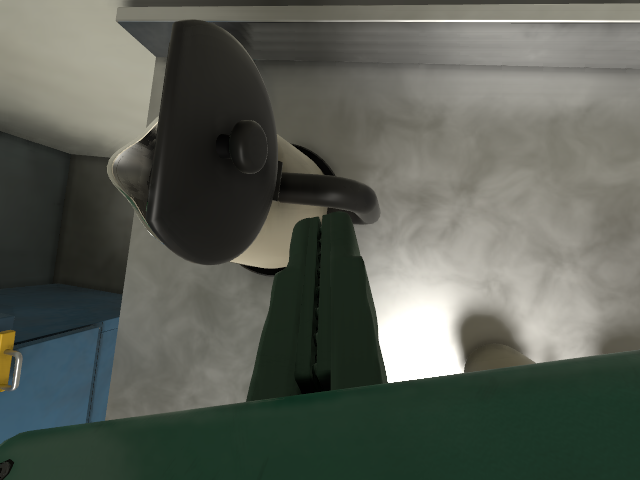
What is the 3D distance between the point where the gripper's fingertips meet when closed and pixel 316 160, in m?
0.293

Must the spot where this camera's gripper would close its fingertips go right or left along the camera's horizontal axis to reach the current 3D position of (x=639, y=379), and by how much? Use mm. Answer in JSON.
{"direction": "right", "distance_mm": 35}

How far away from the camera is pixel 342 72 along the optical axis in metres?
0.442

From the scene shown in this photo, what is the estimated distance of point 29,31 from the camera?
529mm

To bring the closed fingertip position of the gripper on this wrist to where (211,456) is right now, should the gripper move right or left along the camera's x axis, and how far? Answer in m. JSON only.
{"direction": "left", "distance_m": 0.018}

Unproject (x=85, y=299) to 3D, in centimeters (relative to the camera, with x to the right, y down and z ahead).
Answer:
(-95.9, 24.3, 130.6)

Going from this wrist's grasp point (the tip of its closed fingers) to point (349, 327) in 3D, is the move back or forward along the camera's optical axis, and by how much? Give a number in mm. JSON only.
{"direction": "back", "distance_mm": 73}

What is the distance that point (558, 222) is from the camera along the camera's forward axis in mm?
388

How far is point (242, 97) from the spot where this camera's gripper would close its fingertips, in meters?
0.078

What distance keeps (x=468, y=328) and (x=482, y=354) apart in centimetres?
3.7

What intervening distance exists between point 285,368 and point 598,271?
0.459 meters

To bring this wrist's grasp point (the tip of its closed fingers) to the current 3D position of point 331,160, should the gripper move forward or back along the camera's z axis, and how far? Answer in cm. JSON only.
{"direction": "forward", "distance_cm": 29.4}

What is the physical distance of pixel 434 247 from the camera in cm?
41.2

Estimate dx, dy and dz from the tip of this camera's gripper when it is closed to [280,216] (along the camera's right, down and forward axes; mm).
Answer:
(-35, -8, 112)

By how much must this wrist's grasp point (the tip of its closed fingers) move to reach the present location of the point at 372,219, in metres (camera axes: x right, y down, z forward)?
(0.047, -0.009, 0.162)

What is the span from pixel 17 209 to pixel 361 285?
1.829m

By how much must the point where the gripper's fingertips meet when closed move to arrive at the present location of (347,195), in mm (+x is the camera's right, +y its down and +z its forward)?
(16, -21, 84)

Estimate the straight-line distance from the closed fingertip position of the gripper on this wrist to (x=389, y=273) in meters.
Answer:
0.294

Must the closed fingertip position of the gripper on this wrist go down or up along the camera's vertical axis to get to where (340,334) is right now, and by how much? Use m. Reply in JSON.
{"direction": "down", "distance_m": 0.032}

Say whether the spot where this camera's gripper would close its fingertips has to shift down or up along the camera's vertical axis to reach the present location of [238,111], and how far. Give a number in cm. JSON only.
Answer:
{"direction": "up", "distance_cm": 5.4}
